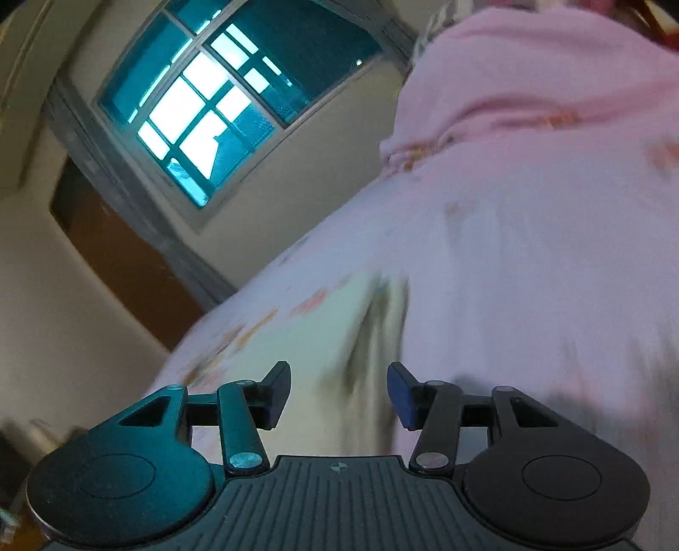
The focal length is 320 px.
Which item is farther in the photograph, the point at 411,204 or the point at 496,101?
the point at 411,204

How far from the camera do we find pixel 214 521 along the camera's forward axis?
39 mm

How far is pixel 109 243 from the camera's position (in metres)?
2.091

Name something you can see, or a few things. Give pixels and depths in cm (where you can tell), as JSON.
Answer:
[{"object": "bedsheet", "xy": [530, 275], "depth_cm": 19.0}, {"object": "pale garment", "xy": [335, 339]}]

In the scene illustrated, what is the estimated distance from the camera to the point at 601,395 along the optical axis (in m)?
0.102

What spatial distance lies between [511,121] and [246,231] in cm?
175.4

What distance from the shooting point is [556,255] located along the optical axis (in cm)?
18.2

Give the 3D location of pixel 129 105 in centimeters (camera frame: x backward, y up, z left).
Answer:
(-163.3, 140.5, 153.4)

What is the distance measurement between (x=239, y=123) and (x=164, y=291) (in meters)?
1.386

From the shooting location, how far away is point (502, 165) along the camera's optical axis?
0.315 metres

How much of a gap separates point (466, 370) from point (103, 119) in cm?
270.5

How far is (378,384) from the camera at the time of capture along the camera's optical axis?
0.728 ft

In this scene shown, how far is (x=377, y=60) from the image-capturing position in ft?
4.260

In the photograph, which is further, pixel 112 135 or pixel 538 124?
pixel 112 135

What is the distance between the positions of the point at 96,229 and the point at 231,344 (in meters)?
2.381

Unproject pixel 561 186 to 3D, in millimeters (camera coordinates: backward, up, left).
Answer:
(-221, 99, -202)

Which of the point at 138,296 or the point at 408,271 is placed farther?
the point at 138,296

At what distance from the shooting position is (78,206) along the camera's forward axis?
1.970 metres
